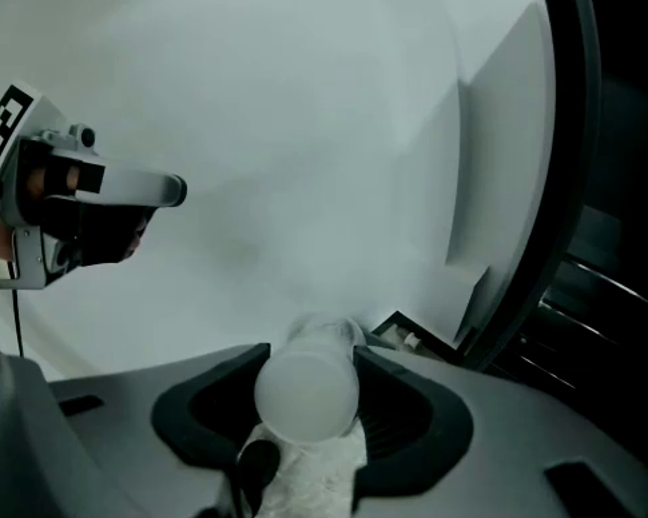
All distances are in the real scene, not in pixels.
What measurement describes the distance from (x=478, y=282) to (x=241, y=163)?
66.1cm

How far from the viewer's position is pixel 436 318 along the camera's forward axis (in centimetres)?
64.4

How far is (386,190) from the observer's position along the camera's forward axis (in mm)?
499

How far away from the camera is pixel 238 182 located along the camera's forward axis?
0.294 m

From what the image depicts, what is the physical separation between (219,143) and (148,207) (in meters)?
0.184

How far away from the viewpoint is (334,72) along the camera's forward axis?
295mm

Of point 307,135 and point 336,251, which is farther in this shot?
point 336,251

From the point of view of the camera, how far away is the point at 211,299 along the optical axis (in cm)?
34.3

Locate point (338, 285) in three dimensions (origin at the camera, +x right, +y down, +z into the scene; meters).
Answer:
(0.039, 0.070, 0.533)

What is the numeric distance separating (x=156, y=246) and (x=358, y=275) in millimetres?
480

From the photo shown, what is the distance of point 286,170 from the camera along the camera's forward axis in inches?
13.04

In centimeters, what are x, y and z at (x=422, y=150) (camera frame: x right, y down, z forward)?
(24.3, -26.2, 42.7)

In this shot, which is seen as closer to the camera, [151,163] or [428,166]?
[151,163]

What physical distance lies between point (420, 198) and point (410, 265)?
231 mm

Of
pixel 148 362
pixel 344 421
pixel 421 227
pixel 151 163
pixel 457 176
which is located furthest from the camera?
pixel 421 227

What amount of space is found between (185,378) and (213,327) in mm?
375

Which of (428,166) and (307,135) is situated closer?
(307,135)

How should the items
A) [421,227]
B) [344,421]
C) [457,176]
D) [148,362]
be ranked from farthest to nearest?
[421,227] > [457,176] > [148,362] > [344,421]

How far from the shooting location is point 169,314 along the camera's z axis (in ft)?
0.993

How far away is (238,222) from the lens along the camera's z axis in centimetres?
32.0

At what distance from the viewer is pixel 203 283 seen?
32.3 cm

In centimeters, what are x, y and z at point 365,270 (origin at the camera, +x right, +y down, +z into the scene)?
(12.0, 3.3, 57.7)

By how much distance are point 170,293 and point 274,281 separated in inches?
7.89
